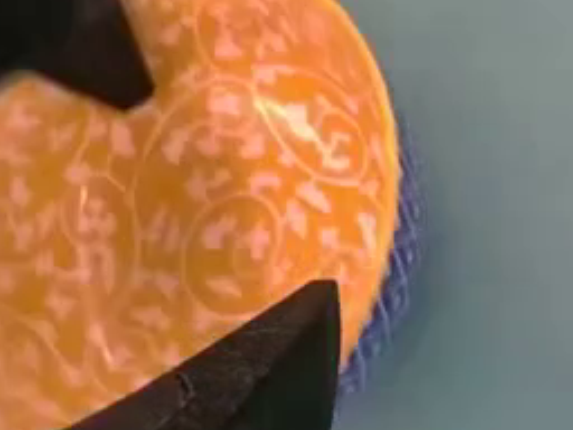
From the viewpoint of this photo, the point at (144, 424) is 69 mm away.
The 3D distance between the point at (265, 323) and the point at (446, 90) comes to 130 mm.
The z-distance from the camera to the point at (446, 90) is 203 mm.
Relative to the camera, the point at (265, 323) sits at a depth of 92 mm.
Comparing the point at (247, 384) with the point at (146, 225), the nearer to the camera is the point at (247, 384).
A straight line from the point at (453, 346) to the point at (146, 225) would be 85 mm long.
